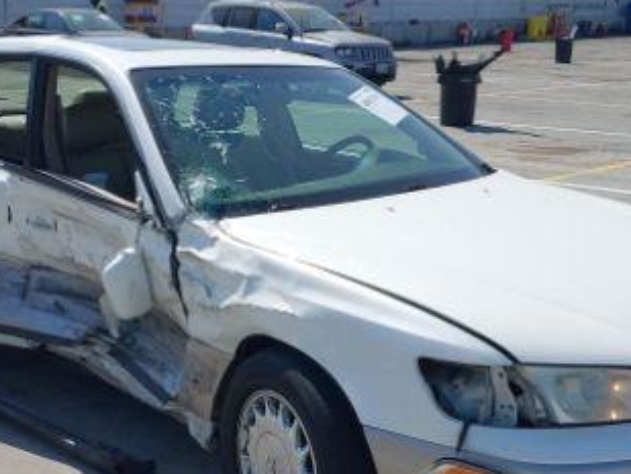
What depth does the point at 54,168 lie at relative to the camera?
4364mm

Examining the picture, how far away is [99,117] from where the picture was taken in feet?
14.2

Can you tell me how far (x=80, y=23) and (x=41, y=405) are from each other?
18.8 metres

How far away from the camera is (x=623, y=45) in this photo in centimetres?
4231

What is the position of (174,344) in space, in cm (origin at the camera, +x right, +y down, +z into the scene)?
(-50, 38, 382)

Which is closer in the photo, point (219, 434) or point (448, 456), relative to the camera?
point (448, 456)

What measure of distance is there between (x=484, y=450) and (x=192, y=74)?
2.16 meters

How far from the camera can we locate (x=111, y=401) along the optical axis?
16.1ft

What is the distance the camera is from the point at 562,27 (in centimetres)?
4421

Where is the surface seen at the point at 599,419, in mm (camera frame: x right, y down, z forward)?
(771, 498, 2954)

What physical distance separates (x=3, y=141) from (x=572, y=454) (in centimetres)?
289

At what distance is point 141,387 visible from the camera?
13.0 ft

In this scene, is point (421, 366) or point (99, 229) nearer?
point (421, 366)

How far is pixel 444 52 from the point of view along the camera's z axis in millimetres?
37939

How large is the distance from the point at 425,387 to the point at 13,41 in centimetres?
284

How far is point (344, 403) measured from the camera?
318 cm

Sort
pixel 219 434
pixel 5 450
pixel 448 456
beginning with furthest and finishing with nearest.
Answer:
pixel 5 450, pixel 219 434, pixel 448 456

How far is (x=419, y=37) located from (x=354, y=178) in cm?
3788

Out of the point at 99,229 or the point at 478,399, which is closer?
the point at 478,399

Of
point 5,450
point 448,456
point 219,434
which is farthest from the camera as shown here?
point 5,450

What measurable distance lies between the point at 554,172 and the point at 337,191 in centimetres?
814

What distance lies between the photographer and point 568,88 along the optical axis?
23.4 m

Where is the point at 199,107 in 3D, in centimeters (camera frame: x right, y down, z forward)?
(-45, -50, 421)
